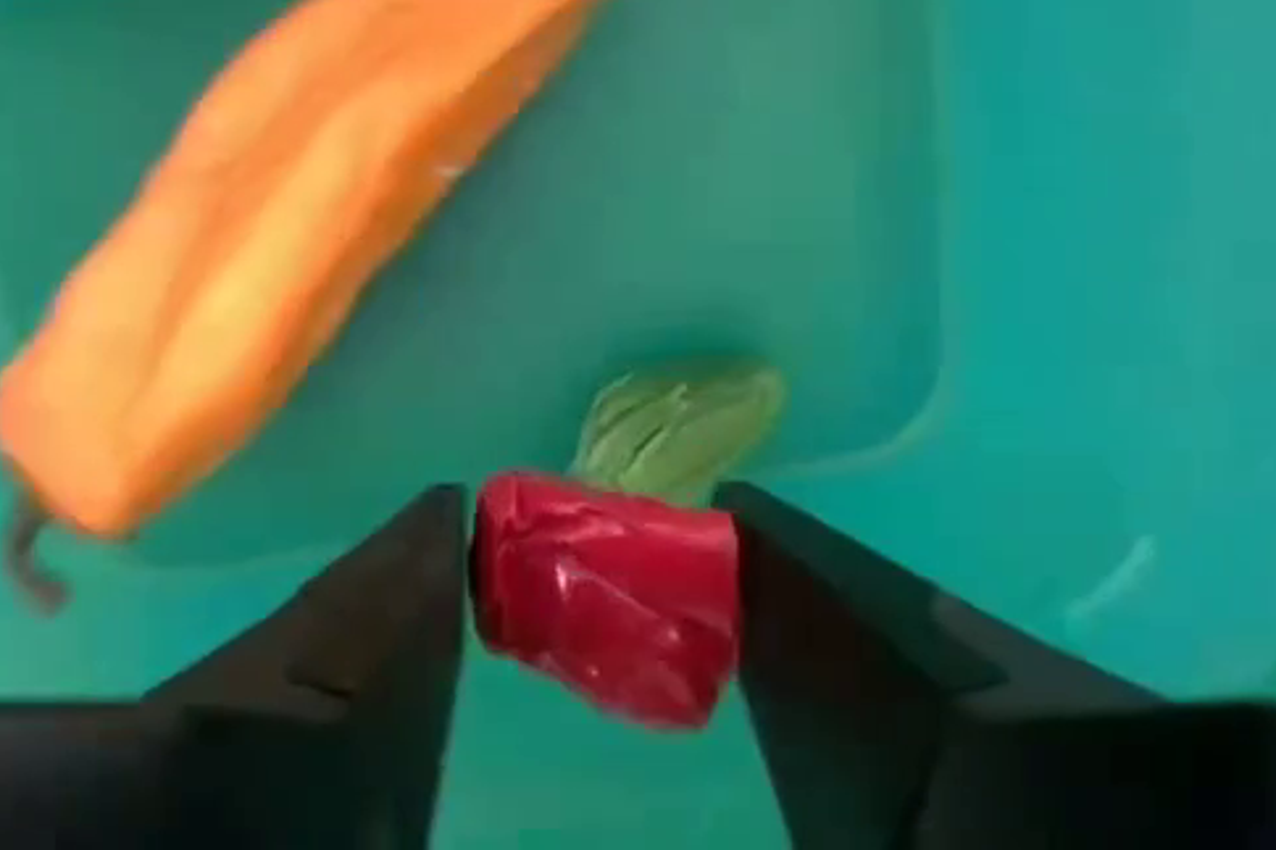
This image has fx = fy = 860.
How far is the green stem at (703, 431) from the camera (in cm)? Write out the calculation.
Actual size ≈ 3.5 cm
Opposite edges: (582, 431), (772, 431)
Size in the image = 772 − 582 = 190 px
Depth = focal length × actual size ÷ size in the image = 860 × 3.5 ÷ 190 = 15.8 cm
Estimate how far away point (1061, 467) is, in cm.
18.3
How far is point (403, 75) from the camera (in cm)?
11.8
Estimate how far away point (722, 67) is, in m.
0.148
